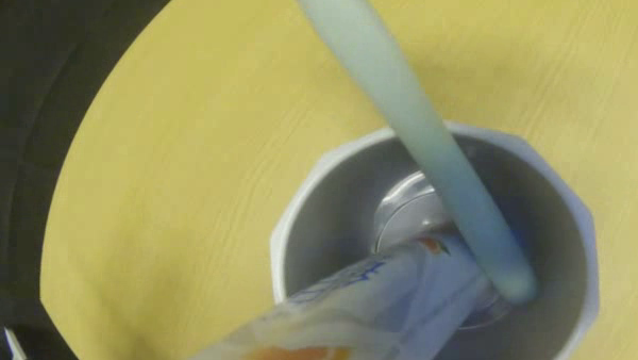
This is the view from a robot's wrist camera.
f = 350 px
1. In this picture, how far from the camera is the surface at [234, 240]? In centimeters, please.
21.1 cm
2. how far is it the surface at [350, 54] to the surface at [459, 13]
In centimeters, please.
16.6 cm
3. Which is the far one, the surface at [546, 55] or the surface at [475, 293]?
The surface at [546, 55]
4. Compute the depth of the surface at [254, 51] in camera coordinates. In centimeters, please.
24.3 cm
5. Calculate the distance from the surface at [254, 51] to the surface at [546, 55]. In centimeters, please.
20.0 cm
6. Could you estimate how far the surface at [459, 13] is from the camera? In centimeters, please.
18.3 cm
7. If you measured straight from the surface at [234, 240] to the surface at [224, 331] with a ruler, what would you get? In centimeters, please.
6.9 cm
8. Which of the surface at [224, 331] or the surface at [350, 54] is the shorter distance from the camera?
The surface at [350, 54]
